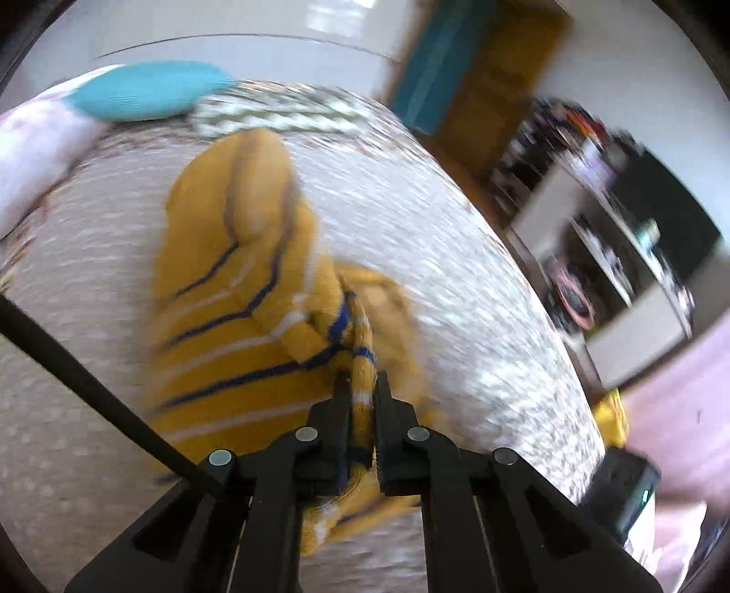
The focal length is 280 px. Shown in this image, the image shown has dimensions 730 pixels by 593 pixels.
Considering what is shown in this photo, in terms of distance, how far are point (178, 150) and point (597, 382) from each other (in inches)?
72.42

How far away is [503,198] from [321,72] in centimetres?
168.6

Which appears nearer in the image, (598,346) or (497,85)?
(598,346)

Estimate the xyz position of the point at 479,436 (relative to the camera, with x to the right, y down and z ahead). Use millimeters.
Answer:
(126, 140, 260)

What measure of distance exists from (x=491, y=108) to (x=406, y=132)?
6.483ft

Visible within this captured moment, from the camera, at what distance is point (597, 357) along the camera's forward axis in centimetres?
105.4

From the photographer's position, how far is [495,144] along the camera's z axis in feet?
6.498

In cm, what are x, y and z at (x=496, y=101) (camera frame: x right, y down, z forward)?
(123.3, -189.5, 185.3)

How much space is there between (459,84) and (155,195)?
327.1cm

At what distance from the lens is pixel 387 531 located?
0.596ft

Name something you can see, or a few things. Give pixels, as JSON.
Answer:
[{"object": "mustard garment", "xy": [237, 319]}]

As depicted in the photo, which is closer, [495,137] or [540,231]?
[540,231]

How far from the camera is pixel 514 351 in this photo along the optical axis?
346mm

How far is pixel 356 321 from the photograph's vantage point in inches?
5.49

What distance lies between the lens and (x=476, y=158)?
222.8 centimetres

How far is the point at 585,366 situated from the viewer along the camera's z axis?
108.5 centimetres

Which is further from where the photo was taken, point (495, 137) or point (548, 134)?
point (495, 137)

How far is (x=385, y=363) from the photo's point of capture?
244mm
